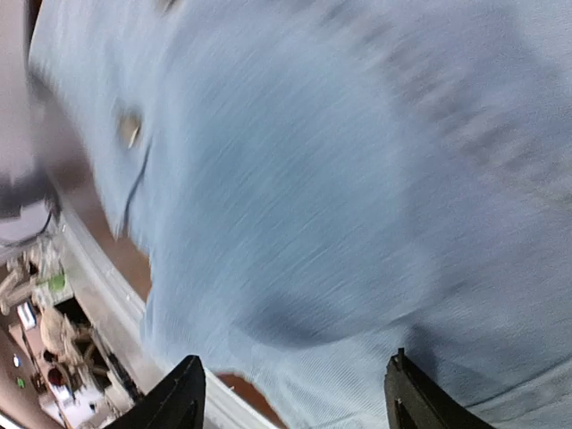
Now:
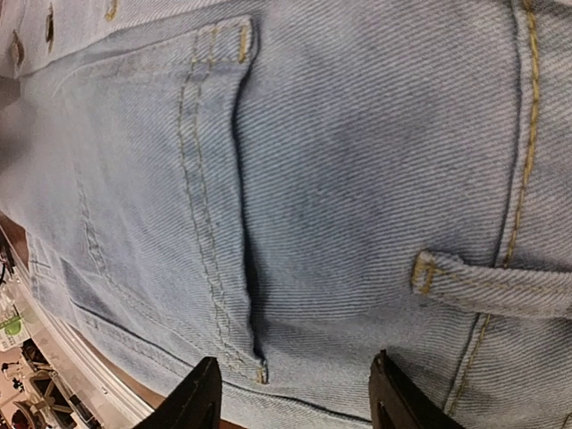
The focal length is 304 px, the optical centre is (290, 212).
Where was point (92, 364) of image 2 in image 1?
[134, 311]
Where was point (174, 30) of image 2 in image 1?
out of view
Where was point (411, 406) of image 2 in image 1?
on the gripper
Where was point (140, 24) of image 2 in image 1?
out of view
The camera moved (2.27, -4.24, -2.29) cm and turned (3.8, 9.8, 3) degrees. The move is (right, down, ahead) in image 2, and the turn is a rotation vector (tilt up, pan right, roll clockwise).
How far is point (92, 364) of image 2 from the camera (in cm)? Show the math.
In image 1: (134, 311)
Lens distortion: too large to triangulate
Depth ≈ 28.0 cm
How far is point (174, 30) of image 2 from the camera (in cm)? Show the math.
In image 1: out of view, so can't triangulate
Depth ≈ 7.9 cm
